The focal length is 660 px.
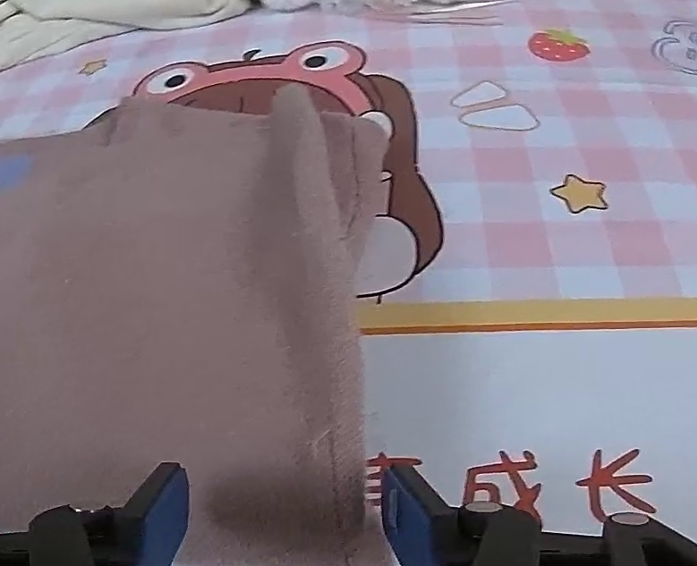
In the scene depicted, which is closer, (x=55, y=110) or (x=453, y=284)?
(x=453, y=284)

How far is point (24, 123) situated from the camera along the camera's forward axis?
0.378 metres

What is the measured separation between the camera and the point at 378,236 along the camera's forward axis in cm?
27.1

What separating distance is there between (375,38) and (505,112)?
109 mm

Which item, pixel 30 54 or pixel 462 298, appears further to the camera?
pixel 30 54

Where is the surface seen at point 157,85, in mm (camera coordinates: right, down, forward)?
(-114, -122, 382)

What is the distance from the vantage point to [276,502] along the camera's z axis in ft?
0.544

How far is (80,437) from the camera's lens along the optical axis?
0.600 feet

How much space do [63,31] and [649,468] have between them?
1.512 feet

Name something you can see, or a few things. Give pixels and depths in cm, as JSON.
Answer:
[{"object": "pink checked tablecloth", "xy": [615, 394], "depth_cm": 21.0}]

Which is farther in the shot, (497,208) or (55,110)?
(55,110)

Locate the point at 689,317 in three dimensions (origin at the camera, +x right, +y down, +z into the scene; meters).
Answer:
(0.128, 0.011, 0.227)

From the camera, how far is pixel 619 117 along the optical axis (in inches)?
12.37

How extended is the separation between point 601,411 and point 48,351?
0.604 feet

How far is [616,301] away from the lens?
23.7 centimetres

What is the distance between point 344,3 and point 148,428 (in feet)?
1.058

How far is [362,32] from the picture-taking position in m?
0.395

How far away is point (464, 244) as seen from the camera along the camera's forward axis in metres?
0.263
